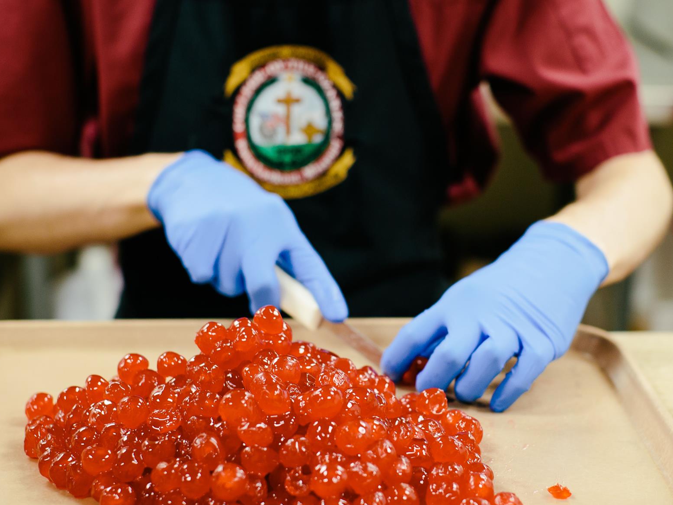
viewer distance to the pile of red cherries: 0.66 m
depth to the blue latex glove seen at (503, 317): 0.80 m
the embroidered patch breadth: 0.09 m
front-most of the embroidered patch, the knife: The knife
